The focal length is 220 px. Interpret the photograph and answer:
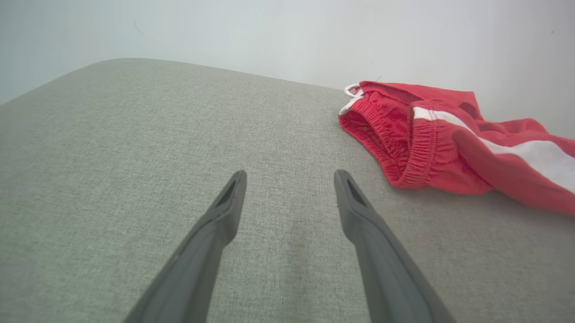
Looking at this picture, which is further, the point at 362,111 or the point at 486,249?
the point at 362,111

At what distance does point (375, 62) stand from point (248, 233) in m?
0.549

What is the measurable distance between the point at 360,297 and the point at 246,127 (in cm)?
19.3

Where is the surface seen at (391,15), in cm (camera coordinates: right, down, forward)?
(23.0, -35.0, 47.2)

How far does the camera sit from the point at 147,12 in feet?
1.536

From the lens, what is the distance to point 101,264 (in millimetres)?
131

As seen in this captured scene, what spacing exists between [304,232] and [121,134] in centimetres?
19.9

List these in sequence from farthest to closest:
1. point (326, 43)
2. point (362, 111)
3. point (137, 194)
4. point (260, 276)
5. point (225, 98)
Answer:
point (326, 43) > point (225, 98) > point (362, 111) > point (137, 194) > point (260, 276)

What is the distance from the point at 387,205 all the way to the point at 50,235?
257 millimetres

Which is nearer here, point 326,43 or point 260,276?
point 260,276

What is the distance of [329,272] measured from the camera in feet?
0.494

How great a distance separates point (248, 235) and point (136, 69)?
1.104 ft

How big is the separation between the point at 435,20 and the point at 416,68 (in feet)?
0.349

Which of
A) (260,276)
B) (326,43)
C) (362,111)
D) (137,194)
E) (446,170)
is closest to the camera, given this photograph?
(260,276)

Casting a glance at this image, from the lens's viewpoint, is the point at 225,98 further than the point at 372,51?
No

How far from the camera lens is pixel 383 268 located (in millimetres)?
65

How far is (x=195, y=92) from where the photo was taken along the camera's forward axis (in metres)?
0.291

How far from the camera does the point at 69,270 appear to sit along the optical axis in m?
0.126

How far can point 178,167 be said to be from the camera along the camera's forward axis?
0.620 ft

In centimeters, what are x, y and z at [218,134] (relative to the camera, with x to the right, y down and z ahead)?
(-7.2, -3.8, 22.7)

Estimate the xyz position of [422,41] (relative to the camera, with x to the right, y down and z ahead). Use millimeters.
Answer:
(320, -310, 503)

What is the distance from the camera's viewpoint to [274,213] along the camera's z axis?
0.567 feet

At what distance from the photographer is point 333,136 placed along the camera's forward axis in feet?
0.843
